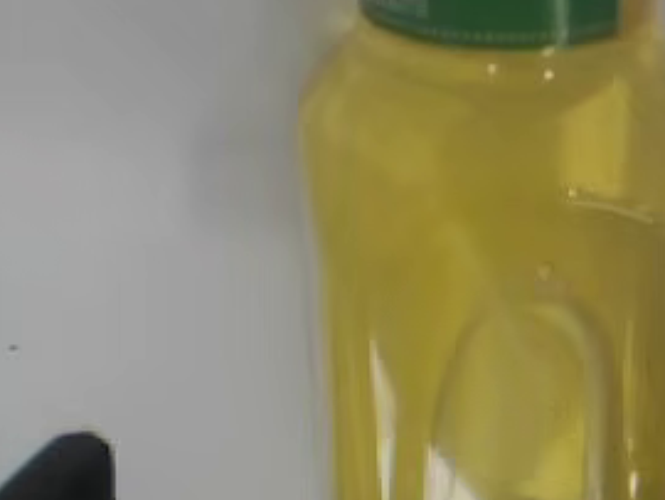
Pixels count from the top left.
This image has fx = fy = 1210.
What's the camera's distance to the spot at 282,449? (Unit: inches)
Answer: about 9.8 inches
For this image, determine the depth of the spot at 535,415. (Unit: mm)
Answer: about 170 millimetres
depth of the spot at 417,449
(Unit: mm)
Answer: about 176 millimetres
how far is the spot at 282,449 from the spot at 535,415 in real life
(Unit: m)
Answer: about 0.090 metres
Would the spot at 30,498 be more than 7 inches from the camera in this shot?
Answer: no
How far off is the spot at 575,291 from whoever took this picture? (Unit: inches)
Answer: about 6.2 inches
